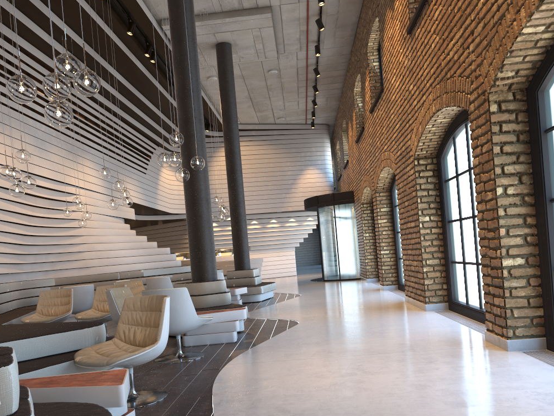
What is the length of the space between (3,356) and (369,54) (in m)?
10.3

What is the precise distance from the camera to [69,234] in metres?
10.6

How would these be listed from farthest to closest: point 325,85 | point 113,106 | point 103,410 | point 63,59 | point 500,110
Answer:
point 325,85
point 113,106
point 500,110
point 63,59
point 103,410

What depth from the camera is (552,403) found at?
276 cm

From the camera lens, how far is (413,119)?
23.2ft

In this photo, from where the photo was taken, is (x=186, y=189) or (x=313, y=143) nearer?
(x=186, y=189)

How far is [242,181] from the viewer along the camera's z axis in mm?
11564

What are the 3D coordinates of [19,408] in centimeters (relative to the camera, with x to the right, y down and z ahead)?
(-93, 72, 169)

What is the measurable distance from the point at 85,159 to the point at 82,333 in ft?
27.6

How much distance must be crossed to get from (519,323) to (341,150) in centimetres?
1462

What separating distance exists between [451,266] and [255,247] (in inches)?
559

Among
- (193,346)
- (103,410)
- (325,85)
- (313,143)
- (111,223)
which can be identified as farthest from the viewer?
(313,143)

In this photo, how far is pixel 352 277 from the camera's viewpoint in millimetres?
15107

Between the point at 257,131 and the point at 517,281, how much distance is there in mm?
16156

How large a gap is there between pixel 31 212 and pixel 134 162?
5771 millimetres

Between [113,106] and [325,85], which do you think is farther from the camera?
[325,85]

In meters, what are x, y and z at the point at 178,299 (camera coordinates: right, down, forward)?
(-0.99, 0.91, 4.81)

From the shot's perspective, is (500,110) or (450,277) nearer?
(500,110)

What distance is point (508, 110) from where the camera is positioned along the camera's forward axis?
14.2 ft

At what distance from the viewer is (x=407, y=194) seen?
7746mm

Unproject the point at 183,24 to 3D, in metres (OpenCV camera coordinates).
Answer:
(-1.32, -2.58, 7.21)

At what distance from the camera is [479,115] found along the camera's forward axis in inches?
180

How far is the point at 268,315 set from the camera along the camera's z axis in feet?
26.2
